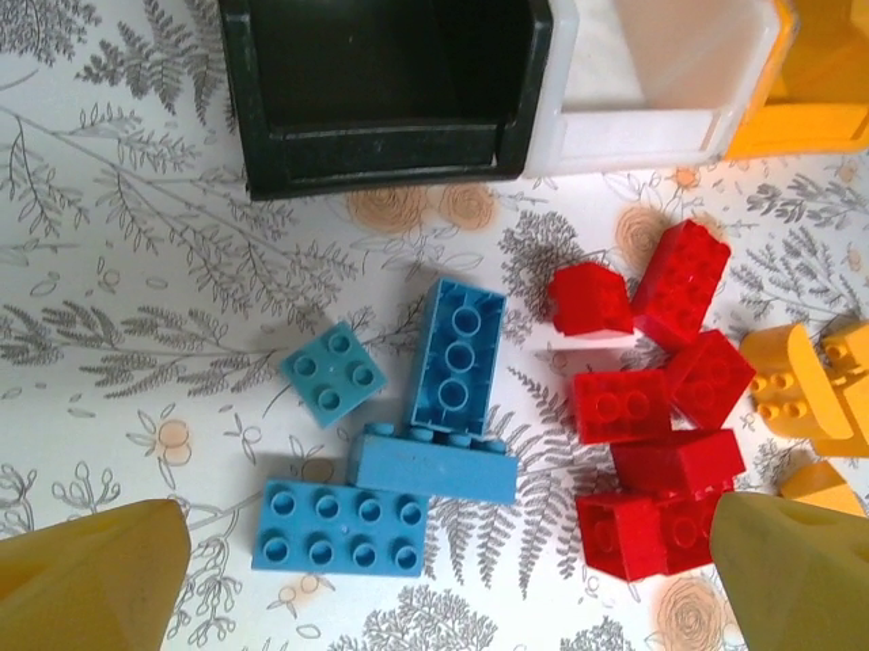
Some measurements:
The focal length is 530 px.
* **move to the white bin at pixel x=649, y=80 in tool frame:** right: 12.0 cm / up: 6.7 cm / forward: 26.8 cm
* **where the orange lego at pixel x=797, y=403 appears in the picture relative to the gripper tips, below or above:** above
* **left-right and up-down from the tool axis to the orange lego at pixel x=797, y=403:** right: 18.0 cm / down: 8.0 cm
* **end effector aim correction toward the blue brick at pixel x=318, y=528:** left: 4.7 cm / down: 8.1 cm
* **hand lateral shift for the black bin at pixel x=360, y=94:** left: 4.1 cm
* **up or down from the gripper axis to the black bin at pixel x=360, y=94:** up
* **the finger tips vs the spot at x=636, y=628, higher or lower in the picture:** higher
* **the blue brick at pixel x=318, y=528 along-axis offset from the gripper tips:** 7.4 cm
